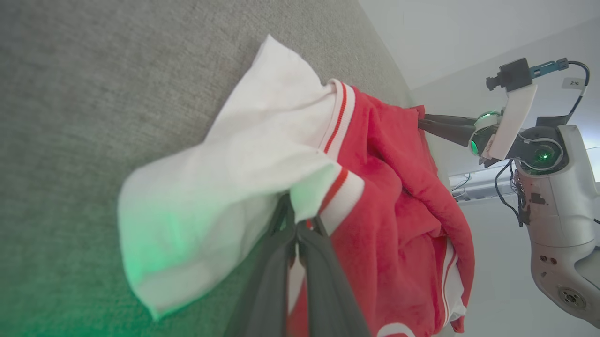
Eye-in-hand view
Tell me if point x=79, y=122 is farther away than point x=461, y=35. True or false?
false

Tell me if point x=405, y=68 is farther away than point x=119, y=121. True or false?
true

Tell me if point x=389, y=12 is farther away than point x=164, y=109. True or false?
true

What is the distance between the camera and point x=103, y=209?
That's 6.4 cm.

